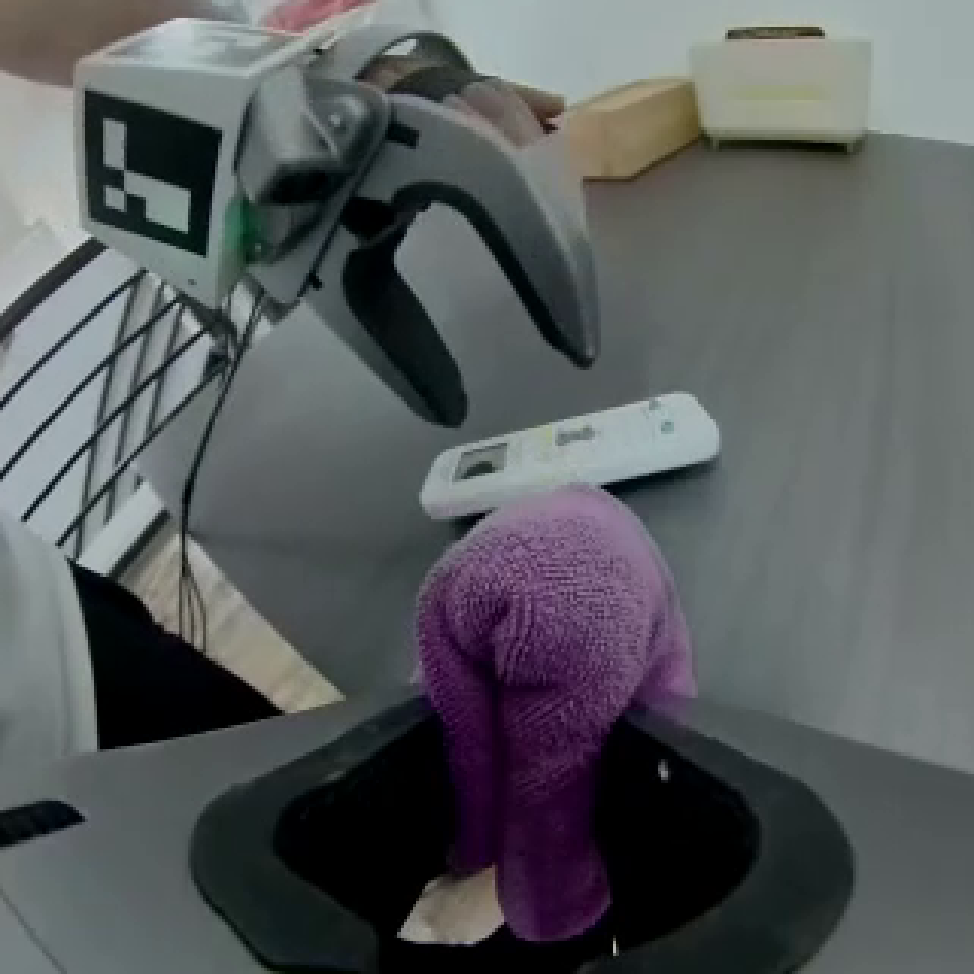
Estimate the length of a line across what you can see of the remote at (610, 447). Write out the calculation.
Actual size ≈ 13.9 cm
Opposite edges: (420, 492), (718, 422)
Size in the image = sqrt((718 - 420)^2 + (492 - 422)^2) = 306 px
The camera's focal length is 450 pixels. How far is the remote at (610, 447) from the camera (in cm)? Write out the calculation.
Depth = focal length * actual size / size in the image = 450 * 13.9 / 306 = 20.4 cm
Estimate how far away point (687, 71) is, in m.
0.526
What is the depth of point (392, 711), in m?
0.083
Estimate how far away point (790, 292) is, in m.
0.269
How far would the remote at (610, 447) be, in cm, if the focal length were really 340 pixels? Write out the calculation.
Depth = focal length * actual size / size in the image = 340 * 13.9 / 306 = 15.4 cm
